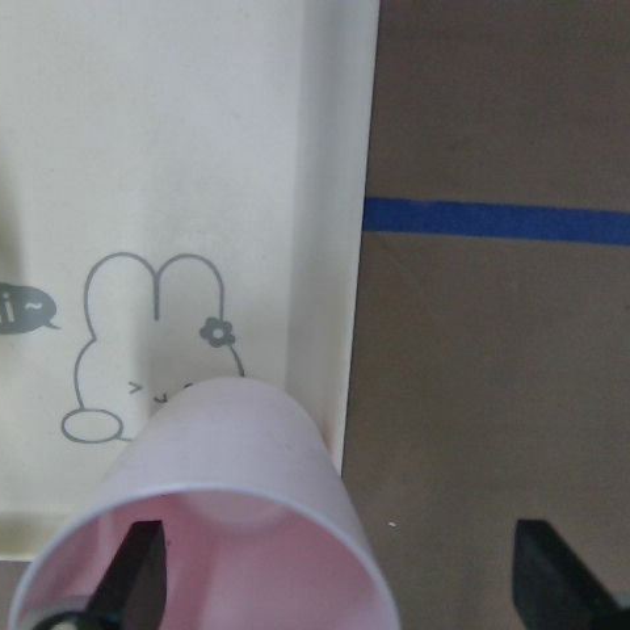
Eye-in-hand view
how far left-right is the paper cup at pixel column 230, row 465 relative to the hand Left 2.6 cm.
